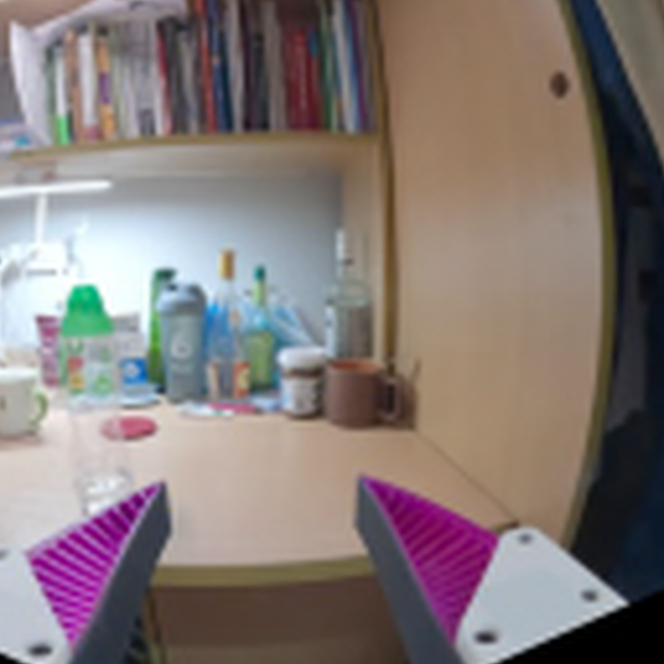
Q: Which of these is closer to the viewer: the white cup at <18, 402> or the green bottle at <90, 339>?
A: The green bottle
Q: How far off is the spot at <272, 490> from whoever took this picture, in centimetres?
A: 48.3 centimetres
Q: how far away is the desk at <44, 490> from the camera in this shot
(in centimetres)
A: 41.0 centimetres
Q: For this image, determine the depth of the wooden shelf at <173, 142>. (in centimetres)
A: 64.1 centimetres
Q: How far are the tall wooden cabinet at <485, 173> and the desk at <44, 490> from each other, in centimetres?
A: 60.0 centimetres
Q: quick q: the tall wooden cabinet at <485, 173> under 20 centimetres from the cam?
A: No
